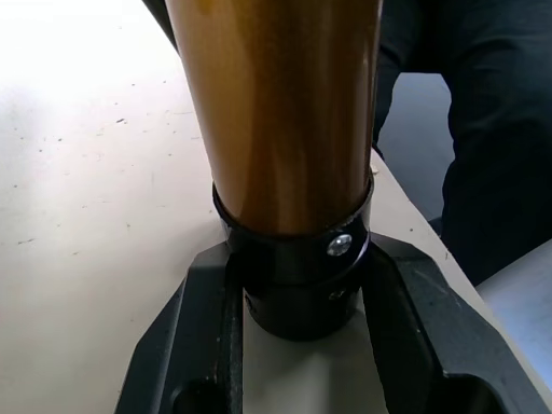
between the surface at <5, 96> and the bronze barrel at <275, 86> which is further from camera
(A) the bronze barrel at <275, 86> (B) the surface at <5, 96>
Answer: (B) the surface at <5, 96>
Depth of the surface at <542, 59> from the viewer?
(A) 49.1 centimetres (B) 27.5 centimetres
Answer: (A) 49.1 centimetres
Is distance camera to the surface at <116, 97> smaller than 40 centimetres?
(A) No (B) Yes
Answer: (B) Yes
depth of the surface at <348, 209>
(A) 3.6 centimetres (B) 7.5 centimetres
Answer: (B) 7.5 centimetres
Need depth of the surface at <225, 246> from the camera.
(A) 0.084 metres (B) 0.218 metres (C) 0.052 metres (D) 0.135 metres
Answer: (A) 0.084 metres
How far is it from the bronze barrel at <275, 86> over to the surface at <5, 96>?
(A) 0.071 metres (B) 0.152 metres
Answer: (B) 0.152 metres
